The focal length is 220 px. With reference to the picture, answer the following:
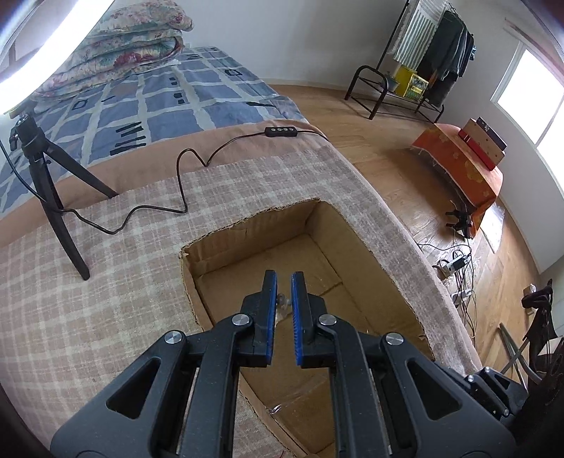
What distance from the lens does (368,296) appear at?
0.745ft

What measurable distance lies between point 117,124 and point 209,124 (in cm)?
24.3

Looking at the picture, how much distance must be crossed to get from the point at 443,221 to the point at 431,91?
5.279 feet

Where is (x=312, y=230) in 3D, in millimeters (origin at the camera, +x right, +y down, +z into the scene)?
(36, 10, 271)

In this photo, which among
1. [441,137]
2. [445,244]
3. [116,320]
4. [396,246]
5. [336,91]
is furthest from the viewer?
[336,91]

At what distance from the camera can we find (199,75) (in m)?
0.599

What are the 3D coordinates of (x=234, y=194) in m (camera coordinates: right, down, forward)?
(-0.069, -0.040, 0.300)

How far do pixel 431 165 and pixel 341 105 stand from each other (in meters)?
0.821

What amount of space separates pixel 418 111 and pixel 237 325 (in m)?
3.294

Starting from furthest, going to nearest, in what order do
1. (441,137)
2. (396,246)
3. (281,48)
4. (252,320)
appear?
(281,48)
(441,137)
(396,246)
(252,320)

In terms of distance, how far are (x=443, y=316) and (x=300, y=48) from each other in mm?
1768

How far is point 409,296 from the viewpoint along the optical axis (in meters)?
0.267

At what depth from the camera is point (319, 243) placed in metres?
0.268

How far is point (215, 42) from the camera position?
0.964 m

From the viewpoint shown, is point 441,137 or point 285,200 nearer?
point 285,200

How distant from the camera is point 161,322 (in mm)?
183

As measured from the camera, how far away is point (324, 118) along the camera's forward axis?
1.255 metres

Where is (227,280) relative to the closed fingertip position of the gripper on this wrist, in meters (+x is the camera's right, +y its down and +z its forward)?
(-0.059, 0.027, 0.093)

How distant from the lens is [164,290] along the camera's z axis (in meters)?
0.204

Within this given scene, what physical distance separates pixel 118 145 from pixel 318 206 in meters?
0.411

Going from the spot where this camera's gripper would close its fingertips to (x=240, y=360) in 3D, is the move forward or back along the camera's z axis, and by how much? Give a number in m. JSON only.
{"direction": "back", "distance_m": 0.067}

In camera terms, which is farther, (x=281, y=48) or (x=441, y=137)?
(x=281, y=48)

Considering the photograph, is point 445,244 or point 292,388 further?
point 445,244

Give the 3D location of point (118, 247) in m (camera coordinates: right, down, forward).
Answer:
(-0.204, 0.031, 0.213)

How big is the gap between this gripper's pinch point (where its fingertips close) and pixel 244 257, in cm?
11.9

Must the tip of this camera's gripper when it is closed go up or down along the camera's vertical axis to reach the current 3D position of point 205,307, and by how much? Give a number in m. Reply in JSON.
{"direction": "down", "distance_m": 0.051}

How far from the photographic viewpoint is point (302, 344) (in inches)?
2.73
